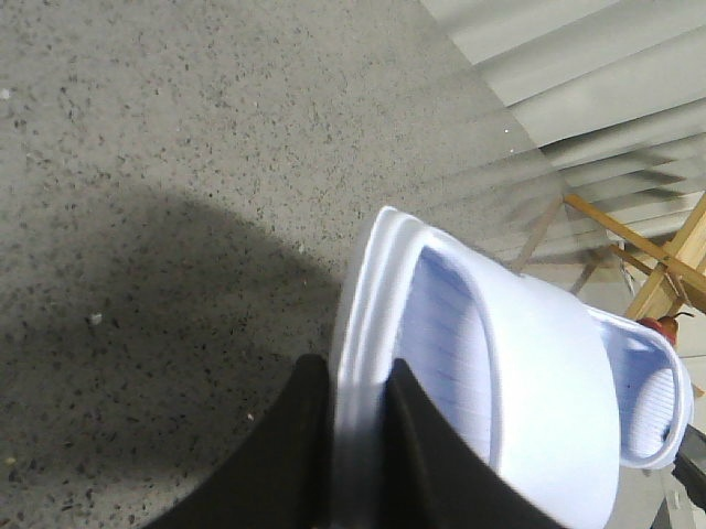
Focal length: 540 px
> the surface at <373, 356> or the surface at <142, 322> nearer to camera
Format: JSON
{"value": "surface at <373, 356>"}
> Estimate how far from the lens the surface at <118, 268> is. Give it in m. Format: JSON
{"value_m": 0.190}
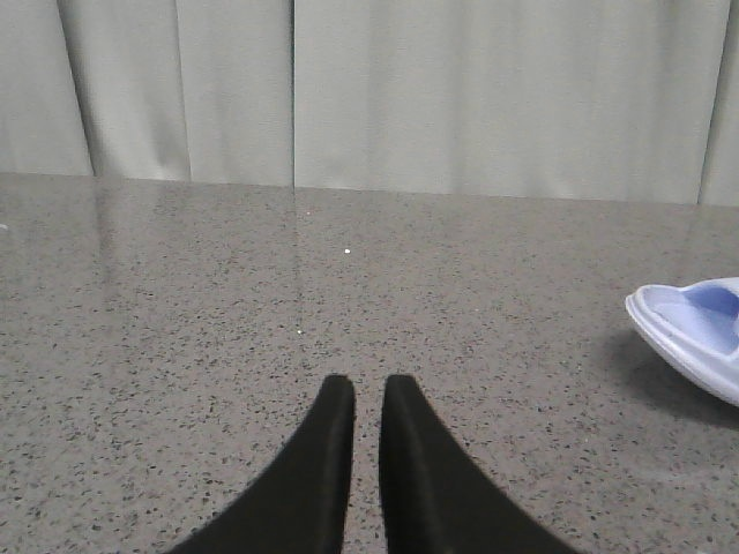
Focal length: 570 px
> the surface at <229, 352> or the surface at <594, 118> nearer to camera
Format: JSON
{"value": "surface at <229, 352>"}
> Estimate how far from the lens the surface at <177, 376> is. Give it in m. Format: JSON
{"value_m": 0.292}
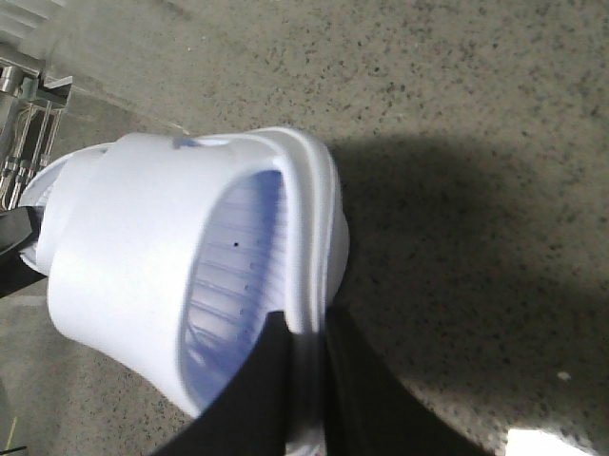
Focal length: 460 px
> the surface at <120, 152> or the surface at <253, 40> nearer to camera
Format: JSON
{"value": "surface at <120, 152>"}
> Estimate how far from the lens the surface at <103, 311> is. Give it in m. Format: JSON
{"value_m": 0.141}
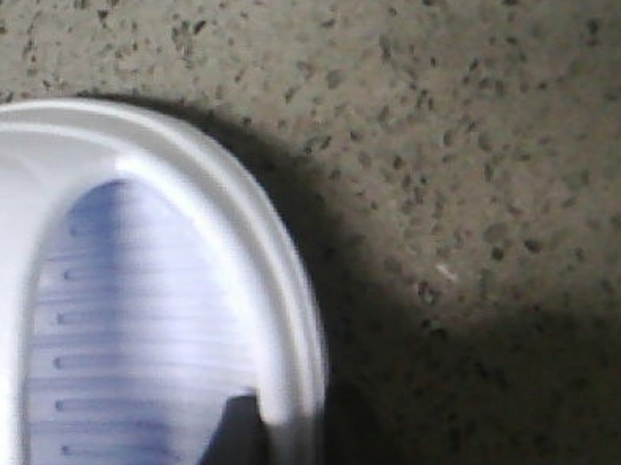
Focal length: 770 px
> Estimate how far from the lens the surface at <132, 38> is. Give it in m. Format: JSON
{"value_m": 0.158}
